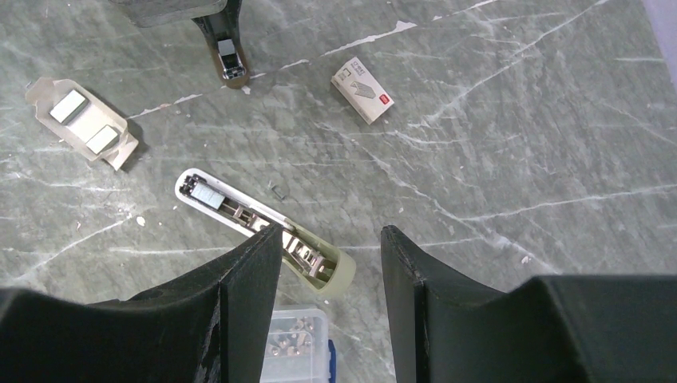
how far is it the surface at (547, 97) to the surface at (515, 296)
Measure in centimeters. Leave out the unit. 39.2
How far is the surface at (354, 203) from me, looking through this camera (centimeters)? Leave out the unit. 32.0
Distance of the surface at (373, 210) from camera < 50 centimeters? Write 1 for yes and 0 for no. 1
